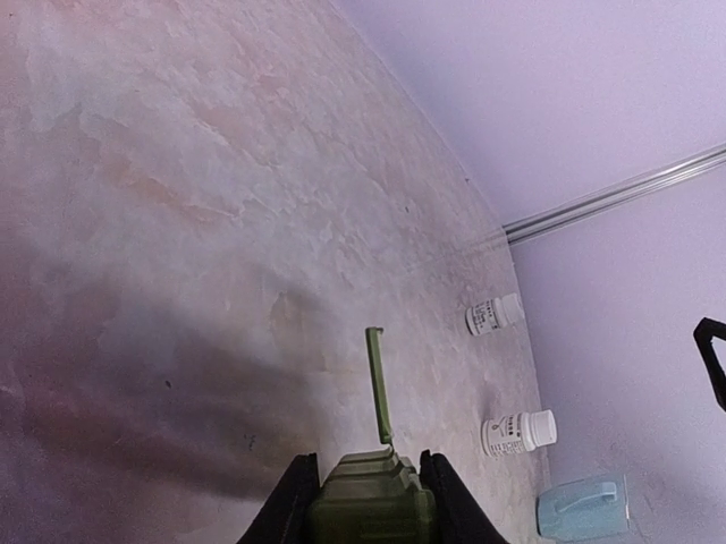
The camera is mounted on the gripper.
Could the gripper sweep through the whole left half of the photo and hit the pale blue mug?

no

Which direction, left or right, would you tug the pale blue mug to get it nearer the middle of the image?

left

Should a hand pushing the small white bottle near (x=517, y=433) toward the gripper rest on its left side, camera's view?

no

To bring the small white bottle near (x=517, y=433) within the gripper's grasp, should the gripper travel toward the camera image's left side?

no

